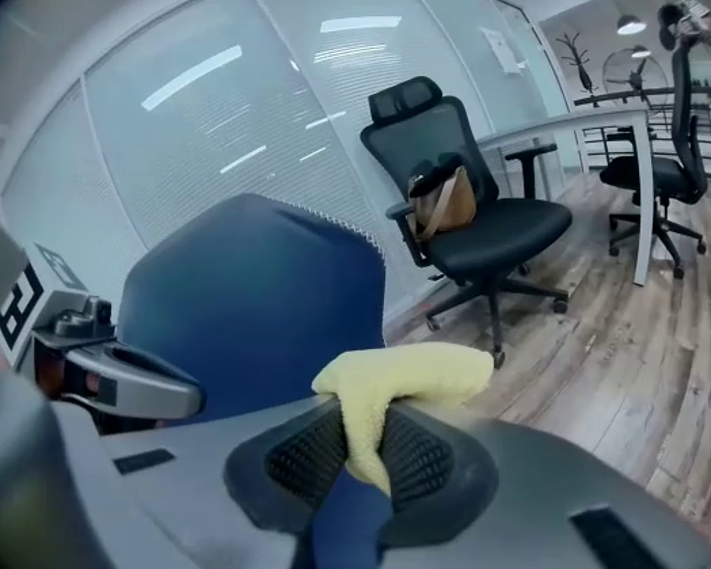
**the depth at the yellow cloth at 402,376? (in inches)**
3.6

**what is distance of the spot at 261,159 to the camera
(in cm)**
79.6

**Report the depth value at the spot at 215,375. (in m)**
0.250

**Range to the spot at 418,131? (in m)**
0.791

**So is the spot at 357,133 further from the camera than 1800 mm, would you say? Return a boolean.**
False

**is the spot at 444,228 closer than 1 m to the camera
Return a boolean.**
True

